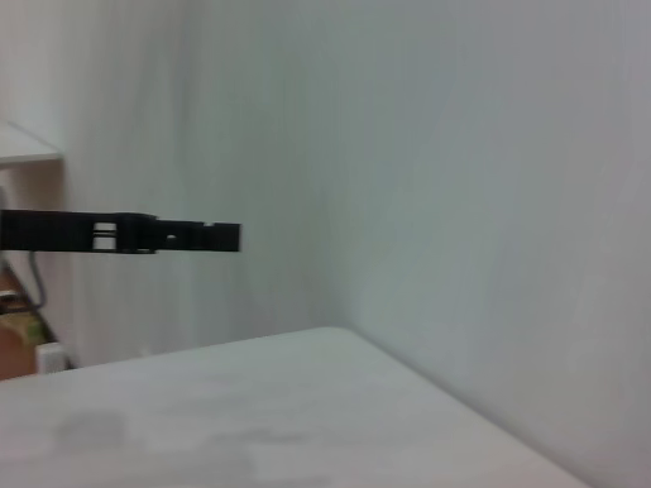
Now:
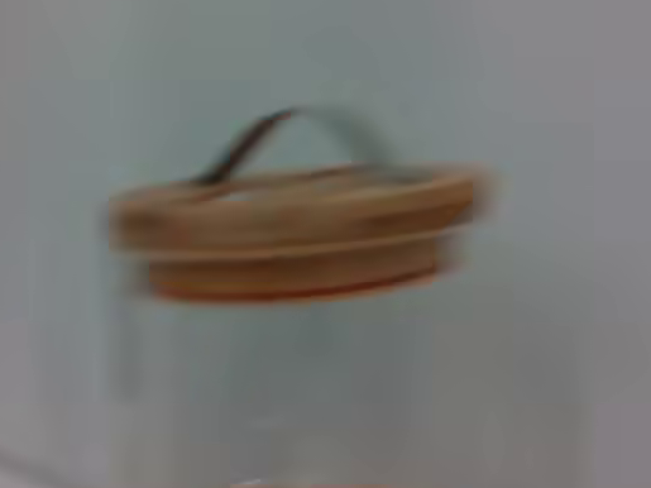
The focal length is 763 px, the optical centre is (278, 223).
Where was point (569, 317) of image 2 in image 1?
out of view
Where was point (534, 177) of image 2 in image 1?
out of view
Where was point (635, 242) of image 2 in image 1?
out of view
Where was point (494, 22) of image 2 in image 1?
out of view
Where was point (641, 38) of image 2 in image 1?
out of view
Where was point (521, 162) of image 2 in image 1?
out of view
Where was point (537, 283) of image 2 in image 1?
out of view
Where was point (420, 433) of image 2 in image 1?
out of view
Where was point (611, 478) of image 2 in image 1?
out of view
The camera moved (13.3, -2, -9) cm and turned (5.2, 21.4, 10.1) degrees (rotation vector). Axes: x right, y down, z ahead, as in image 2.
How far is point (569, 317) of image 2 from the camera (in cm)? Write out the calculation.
Same point in image 1: out of view, so can't triangulate
Estimated depth ≈ 38.2 cm
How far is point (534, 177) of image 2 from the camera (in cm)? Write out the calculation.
Same point in image 1: out of view, so can't triangulate
Estimated depth ≈ 38.0 cm
